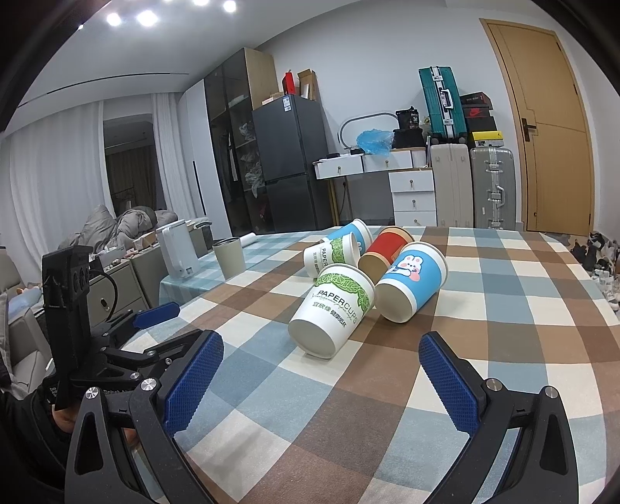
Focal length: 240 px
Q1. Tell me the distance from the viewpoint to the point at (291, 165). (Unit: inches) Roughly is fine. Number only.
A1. 80

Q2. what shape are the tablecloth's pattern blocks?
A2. squares, in a check pattern

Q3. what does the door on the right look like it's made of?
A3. wood

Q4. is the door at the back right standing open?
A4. no, it's closed

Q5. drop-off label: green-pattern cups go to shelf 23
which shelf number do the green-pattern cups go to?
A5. shelf 23

